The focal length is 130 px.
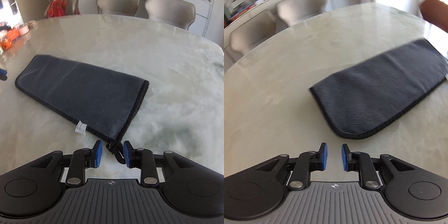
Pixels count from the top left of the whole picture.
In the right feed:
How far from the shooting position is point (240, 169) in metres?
0.215

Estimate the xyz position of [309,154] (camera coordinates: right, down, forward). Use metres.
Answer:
(-0.021, 0.033, 0.095)

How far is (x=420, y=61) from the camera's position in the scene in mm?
244

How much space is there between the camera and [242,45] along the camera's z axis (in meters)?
0.795

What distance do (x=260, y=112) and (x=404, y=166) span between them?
0.314 metres

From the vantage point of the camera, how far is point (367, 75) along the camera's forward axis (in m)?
0.249

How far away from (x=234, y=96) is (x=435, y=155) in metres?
0.570

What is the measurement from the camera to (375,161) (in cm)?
8.8

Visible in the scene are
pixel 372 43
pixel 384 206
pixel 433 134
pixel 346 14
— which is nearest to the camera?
pixel 384 206

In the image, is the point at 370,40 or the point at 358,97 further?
the point at 370,40

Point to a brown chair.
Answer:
[445, 19]

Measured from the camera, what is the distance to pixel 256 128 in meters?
0.260

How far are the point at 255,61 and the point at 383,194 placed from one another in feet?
1.907

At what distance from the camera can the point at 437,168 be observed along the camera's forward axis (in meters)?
0.154

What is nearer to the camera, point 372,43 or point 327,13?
point 372,43

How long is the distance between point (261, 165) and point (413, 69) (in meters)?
0.304

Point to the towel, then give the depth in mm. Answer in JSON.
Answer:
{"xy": [376, 92], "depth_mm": 228}

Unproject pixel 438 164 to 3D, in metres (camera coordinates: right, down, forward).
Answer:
(0.178, 0.088, 0.157)

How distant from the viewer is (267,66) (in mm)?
379
